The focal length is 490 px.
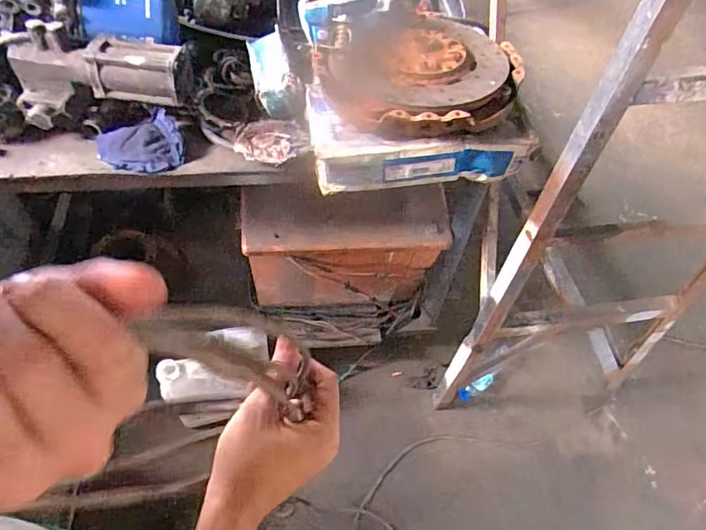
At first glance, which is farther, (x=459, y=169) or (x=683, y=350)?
(x=683, y=350)

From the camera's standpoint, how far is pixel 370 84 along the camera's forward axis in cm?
84.4

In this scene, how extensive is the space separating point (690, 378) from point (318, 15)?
1634 mm

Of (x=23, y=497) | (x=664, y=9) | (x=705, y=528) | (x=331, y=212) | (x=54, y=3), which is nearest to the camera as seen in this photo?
(x=23, y=497)

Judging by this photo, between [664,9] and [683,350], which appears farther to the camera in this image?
[683,350]

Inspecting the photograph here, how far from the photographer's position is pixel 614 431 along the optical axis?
1.531 m

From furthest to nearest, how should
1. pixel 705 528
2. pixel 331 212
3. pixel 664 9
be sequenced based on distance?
pixel 705 528 → pixel 331 212 → pixel 664 9

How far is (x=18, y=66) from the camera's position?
0.873 meters

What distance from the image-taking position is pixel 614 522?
1.459 meters

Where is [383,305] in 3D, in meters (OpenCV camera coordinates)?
(0.090, 0.118, 1.445)

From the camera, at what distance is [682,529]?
139.2 centimetres

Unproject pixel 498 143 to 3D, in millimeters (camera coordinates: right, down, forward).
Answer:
(252, -211, 858)

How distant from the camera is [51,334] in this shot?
0.521ft

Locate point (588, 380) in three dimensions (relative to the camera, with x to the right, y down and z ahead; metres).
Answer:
(0.740, 0.364, 1.552)

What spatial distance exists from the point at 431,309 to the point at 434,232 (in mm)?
367

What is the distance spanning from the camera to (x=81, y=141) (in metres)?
0.898

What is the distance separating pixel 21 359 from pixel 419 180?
2.570 feet

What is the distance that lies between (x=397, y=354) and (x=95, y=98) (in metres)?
1.062

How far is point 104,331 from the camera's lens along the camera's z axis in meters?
0.166

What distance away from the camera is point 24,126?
2.915ft

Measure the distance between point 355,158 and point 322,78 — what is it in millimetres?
182

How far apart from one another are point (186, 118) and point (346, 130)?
0.320m

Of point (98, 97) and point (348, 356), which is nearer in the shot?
point (98, 97)
